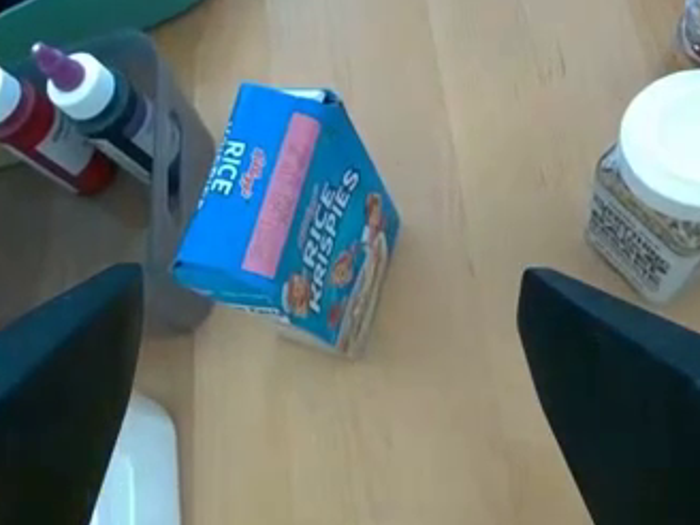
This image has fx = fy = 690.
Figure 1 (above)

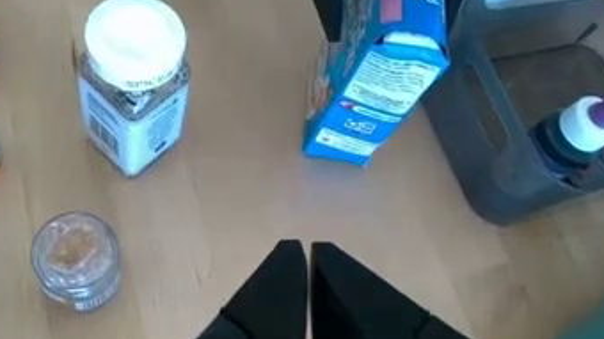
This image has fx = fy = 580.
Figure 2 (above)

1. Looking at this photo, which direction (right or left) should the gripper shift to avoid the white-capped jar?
right
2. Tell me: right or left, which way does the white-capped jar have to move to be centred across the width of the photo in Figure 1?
left
